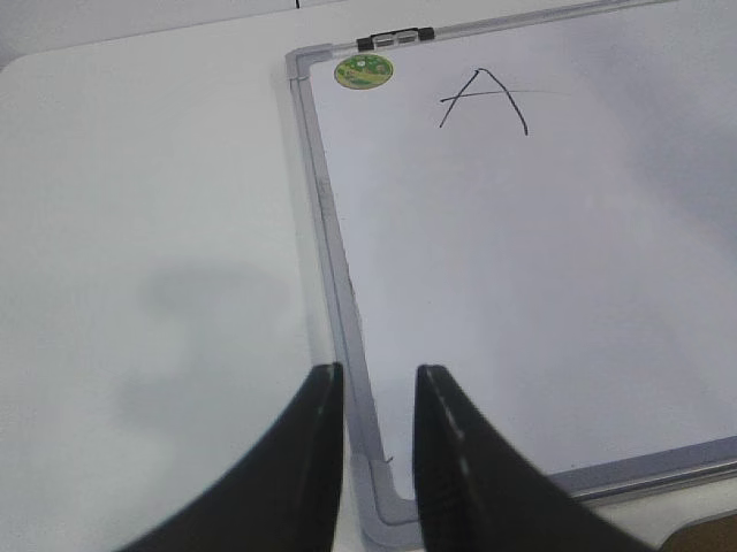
**Question:** Please compare the surface at (685,401) and the surface at (727,100) and say which is nearer to the camera.
**Answer:** It looks like the surface at (685,401) is nearer.

**Question:** Depth estimate for the surface at (8,248), please. Measure in millimeters.
**Answer:** 458 mm or so.

**Question:** How far away from the viewer does the surface at (650,181) sit? Measure in millimeters.
**Answer:** Maybe 440 mm.

**Question:** Estimate how far from the lens the surface at (127,416) is. Measure in millimeters.
**Answer:** Approximately 360 mm.

